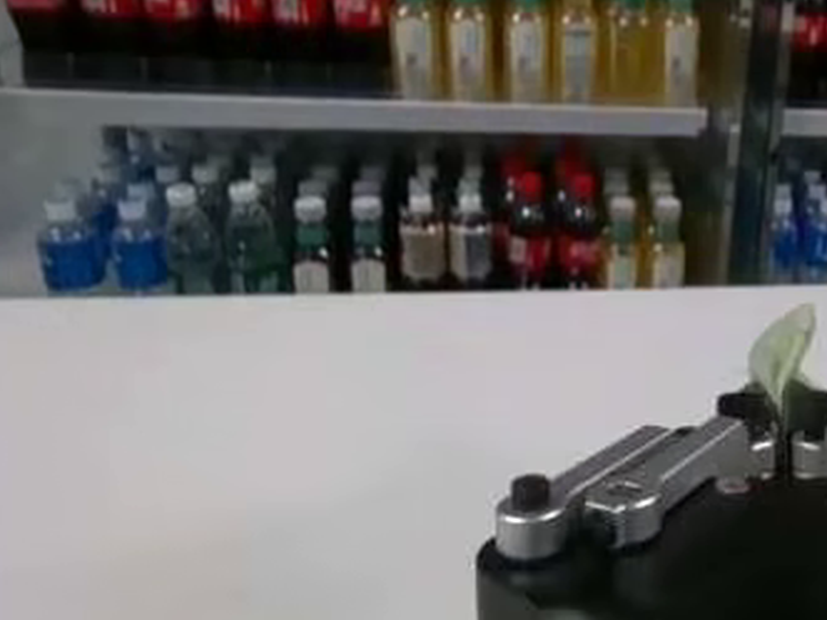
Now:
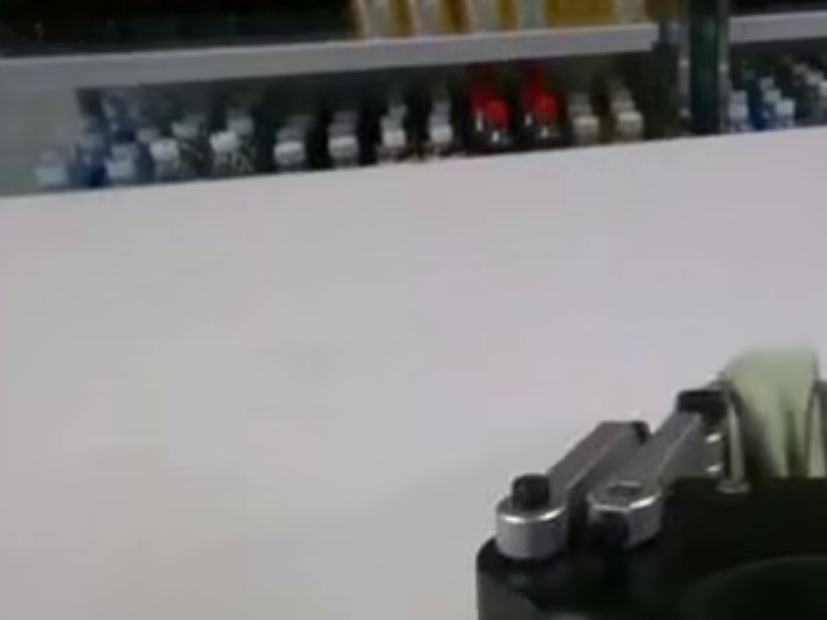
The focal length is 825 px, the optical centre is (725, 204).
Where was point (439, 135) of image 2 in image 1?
[468, 204]
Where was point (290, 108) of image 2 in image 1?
[316, 156]
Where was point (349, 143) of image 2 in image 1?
[374, 204]
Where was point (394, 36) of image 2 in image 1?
[432, 98]
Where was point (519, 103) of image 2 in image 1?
[554, 177]
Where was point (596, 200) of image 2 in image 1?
[650, 359]
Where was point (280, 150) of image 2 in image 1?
[300, 205]
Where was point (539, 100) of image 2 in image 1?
[575, 177]
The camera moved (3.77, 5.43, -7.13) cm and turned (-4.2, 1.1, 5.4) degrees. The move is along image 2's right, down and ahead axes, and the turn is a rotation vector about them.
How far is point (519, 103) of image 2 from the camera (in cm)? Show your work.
Match in image 1: (554, 177)
Lens distortion: small
With the camera's turn undone = (554, 177) rotated by (4.2, -1.1, -5.4) degrees = (532, 133)
Shift in y = 133 - 103 = 30 px
Pixels from centre = 133 - 204 = -71 px
Depth = (focal length · move down - pixels from centre · move ahead) / shift = (825 · 5.43 - (-71) · (-7.13)) / 30 = (4479.75 - 506.23) / 30 = 3973.52 / 30 = 132.5 cm
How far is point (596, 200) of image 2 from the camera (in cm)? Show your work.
Match in image 1: (650, 359)
Lens distortion: small
With the camera's turn undone = (650, 359) rotated by (4.2, -1.1, -5.4) degrees = (647, 304)
Shift in y = 304 - 200 = 104 px
Pixels from centre = 304 - 204 = 100 px
Depth = (focal length · move down - pixels from centre · move ahead) / shift = (825 · 5.43 - 100 · (-7.13)) / 104 = (4479.75 - (-713)) / 104 = 5192.75 / 104 = 49.9 cm
